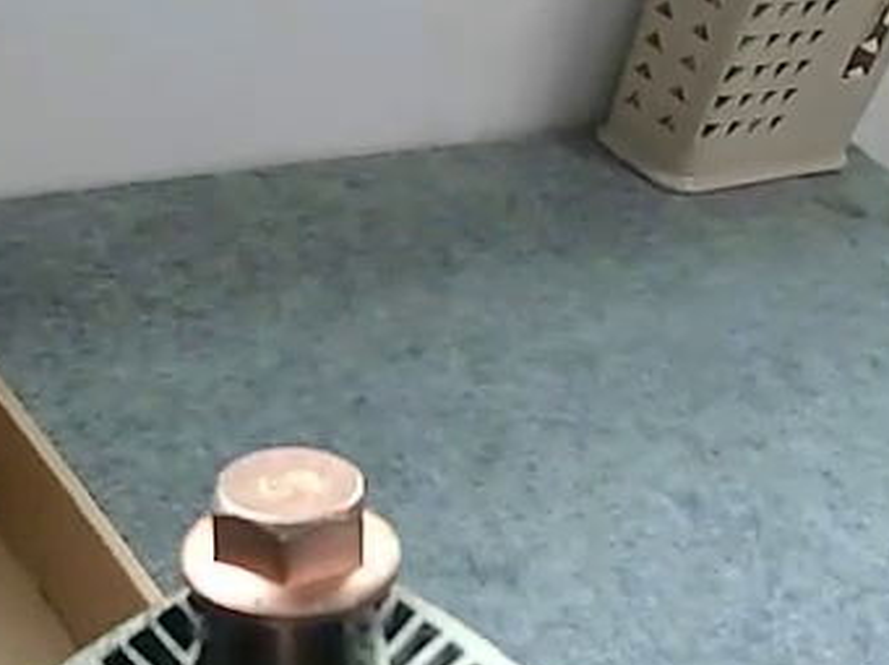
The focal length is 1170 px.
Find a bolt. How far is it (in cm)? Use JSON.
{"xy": [290, 522], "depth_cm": 11.5}
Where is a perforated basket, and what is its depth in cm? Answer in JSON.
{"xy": [780, 1], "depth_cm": 57.4}
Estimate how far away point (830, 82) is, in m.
0.64
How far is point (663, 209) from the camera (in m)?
0.61
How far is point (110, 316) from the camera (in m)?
0.45
